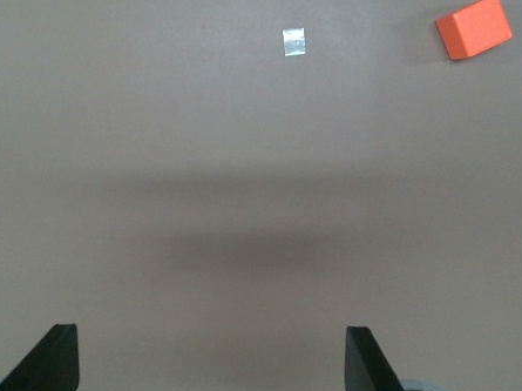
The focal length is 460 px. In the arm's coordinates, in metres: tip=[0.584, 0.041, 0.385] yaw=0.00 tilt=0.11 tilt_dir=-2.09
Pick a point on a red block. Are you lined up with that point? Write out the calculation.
Red block: at (474, 29)
Spot straight below the gripper: (251, 156)
Gap right in the image: about 0.237 m
Gap up in the image: about 0.139 m
Image right, in the arm's axes = (cos(yaw), sin(yaw)) = (cos(0.00), sin(0.00)) = (1.000, 0.000)
Image up, in the arm's axes = (-sin(yaw), cos(yaw)) = (0.000, 1.000)
Move = gap right * image right + gap up * image up = 0.237 * (1.000, 0.000) + 0.139 * (0.000, 1.000) = (0.237, 0.139) m
New position = tip + move = (0.584, 0.041) + (0.237, 0.139) = (0.821, 0.180) m
Length of the move = sqrt(0.237^2 + 0.139^2) = 0.275 m
Lined up (within 0.02 m)? 0.275 >= 0.02, so no
